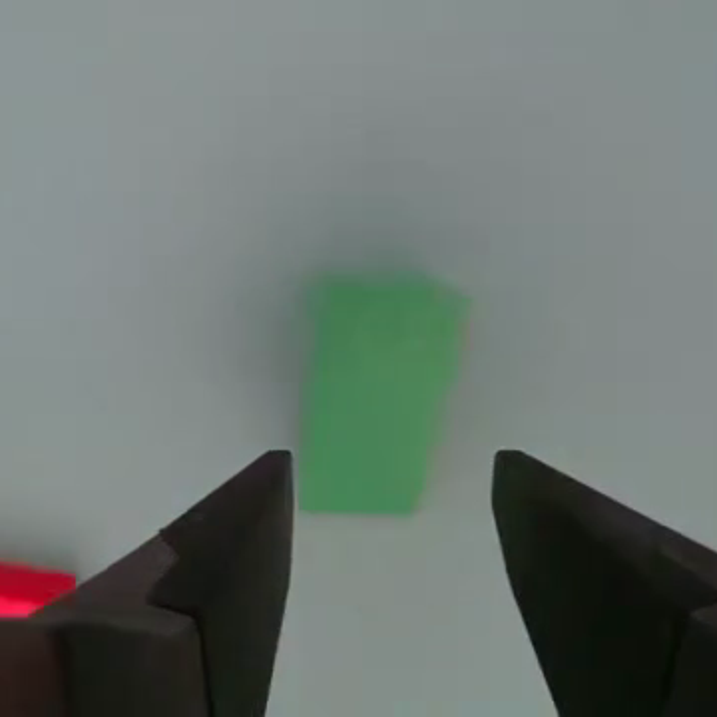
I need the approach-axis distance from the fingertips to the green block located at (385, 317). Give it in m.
Around 0.049 m forward.

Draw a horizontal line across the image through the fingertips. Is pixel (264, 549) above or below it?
Pixel (264, 549) appears below the fingertips in the image.

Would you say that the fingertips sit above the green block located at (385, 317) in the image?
No.

